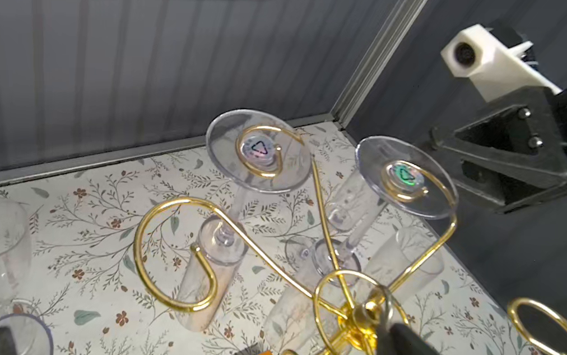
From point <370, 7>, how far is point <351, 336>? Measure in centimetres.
69.3 cm.
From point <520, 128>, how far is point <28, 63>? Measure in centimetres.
52.6 cm.
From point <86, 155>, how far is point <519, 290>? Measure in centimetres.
81.5 cm.
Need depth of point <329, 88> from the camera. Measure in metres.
0.924 m.
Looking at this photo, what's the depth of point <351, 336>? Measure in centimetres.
22.7 cm.
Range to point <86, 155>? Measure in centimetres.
61.5 cm.
